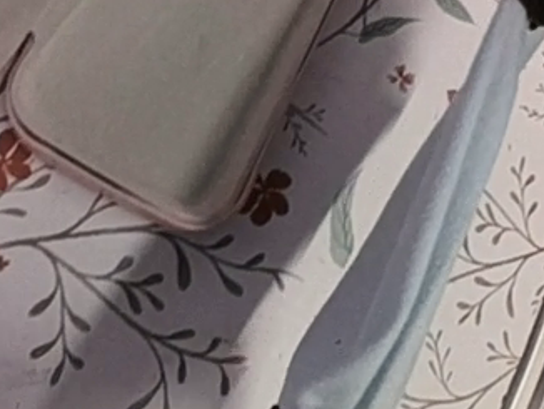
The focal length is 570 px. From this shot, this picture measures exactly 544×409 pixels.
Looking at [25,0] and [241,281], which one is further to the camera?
[241,281]

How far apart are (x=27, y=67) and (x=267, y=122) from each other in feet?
0.229

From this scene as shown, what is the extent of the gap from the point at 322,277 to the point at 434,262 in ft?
0.223

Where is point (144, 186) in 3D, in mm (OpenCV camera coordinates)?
(-34, -5, 149)

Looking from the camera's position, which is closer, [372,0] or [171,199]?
[171,199]

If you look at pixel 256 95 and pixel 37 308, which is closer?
pixel 37 308

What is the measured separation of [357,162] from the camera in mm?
183

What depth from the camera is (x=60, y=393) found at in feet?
0.451

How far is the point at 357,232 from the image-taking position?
0.587 ft

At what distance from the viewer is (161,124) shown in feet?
0.516

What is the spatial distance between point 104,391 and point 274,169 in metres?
0.081

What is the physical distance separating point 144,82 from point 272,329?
0.080 meters

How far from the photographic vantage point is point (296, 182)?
173 mm

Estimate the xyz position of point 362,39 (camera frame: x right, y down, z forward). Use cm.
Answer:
(3.2, -5.7, 19.0)

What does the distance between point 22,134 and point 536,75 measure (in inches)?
8.11

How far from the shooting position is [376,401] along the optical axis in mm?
102

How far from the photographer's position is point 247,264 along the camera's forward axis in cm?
16.3

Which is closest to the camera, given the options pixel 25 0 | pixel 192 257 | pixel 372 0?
pixel 25 0

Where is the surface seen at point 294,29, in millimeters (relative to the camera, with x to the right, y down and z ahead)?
(7, -56, 177)

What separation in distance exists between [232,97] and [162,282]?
5.8cm

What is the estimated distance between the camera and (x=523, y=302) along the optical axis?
20.4 centimetres

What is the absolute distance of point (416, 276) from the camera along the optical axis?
105 millimetres

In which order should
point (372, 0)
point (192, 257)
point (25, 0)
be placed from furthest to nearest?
point (372, 0)
point (192, 257)
point (25, 0)
